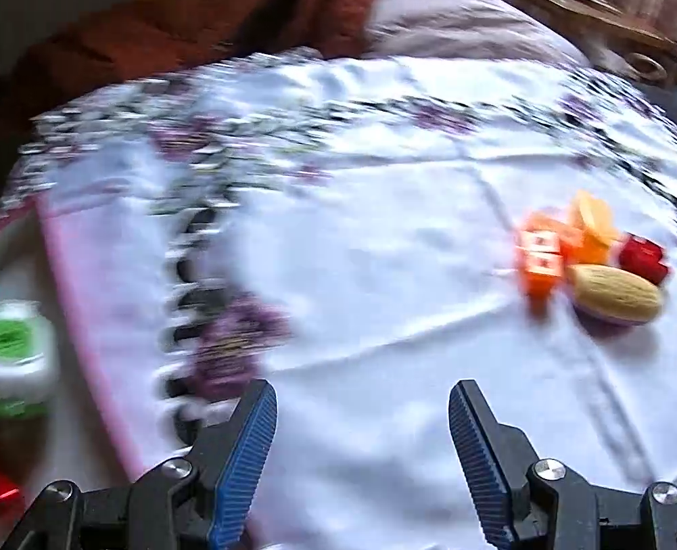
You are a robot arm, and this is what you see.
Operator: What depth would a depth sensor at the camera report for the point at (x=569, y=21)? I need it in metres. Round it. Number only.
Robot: 0.75
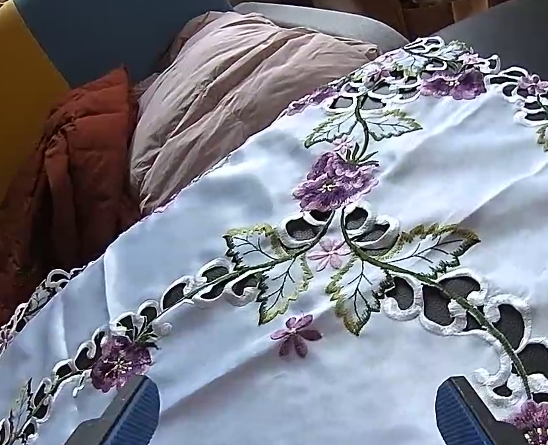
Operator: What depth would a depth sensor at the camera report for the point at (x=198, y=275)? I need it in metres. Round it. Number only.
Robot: 0.30
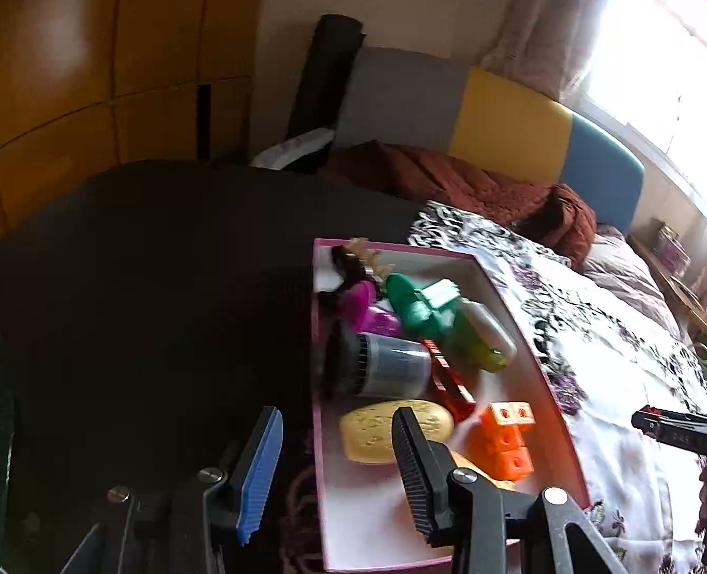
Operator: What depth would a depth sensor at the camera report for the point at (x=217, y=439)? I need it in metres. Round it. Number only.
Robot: 0.18
